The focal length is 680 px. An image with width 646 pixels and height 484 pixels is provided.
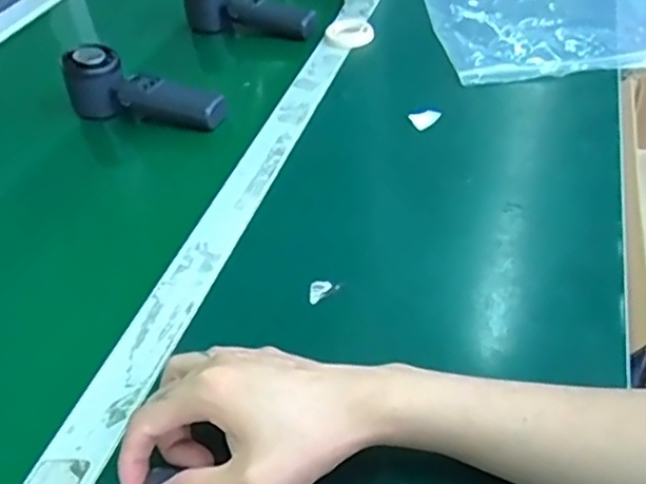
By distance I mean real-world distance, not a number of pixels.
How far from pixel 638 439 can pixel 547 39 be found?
1.861ft

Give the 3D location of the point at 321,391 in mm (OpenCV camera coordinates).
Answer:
(0, 78, 349)

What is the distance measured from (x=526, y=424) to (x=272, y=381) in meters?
0.132

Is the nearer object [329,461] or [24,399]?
[329,461]

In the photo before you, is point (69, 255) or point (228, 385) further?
point (69, 255)

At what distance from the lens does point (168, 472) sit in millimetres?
377

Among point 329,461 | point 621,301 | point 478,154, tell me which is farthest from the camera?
point 478,154

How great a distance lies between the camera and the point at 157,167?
3.148 feet

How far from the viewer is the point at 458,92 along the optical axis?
2.344ft

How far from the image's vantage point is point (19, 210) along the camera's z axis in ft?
3.088

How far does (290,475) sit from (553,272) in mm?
272

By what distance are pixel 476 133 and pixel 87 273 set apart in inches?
23.50

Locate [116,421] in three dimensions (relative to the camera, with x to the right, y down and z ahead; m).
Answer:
(-0.128, 0.112, 0.430)

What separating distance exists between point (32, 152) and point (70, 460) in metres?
0.610

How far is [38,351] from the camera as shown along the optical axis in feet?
3.184

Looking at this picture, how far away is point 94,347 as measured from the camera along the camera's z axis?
100.2 cm

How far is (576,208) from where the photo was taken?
569 millimetres

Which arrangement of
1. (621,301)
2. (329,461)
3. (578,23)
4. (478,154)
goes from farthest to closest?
(578,23), (478,154), (621,301), (329,461)

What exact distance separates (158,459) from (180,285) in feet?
0.549

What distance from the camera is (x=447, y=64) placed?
755 millimetres

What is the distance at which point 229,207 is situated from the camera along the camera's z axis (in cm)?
59.1

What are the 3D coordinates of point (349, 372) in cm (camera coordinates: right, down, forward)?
(1.4, 7.0, 36.0)

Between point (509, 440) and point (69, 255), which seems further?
point (69, 255)
